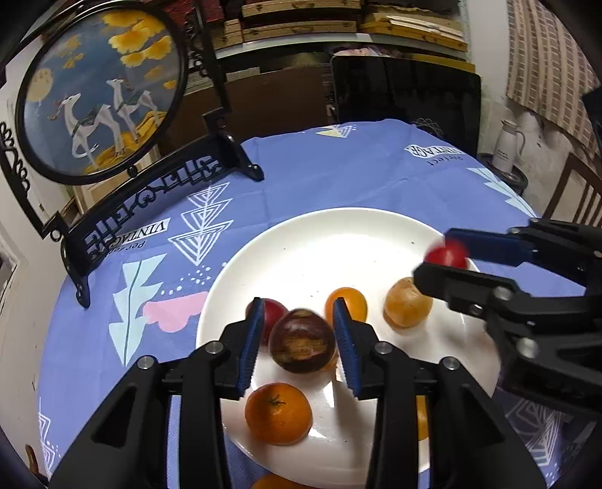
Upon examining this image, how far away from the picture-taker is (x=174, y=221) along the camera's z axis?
0.34 metres

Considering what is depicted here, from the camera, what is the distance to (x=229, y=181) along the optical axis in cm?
40.6

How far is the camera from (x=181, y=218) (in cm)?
34.5

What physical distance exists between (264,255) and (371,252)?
0.11 m

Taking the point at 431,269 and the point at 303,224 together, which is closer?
the point at 431,269

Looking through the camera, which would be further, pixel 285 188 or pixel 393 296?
pixel 285 188

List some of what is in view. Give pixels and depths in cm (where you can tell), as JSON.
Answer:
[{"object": "black stand", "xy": [101, 93]}, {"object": "red fruit", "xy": [272, 312], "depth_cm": 16.6}, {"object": "orange tangerine", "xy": [278, 413], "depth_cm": 11.2}, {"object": "white jug", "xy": [507, 146]}, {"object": "dark brown-red round fruit", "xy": [302, 341], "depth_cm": 12.5}, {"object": "small orange fruit", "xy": [348, 302]}]

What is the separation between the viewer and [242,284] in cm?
21.0

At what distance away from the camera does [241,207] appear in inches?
13.37

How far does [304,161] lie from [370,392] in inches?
15.88

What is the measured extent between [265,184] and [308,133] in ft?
0.75

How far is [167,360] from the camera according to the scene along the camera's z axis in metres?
0.18

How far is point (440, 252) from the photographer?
10.4 centimetres

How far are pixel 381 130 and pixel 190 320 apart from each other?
544 millimetres

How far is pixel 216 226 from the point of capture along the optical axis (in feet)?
1.04

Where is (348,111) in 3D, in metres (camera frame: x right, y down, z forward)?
(0.234, -0.629, 0.925)

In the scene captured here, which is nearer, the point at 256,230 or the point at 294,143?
the point at 256,230

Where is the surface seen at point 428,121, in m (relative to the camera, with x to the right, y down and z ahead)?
(0.690, -0.664, 0.948)
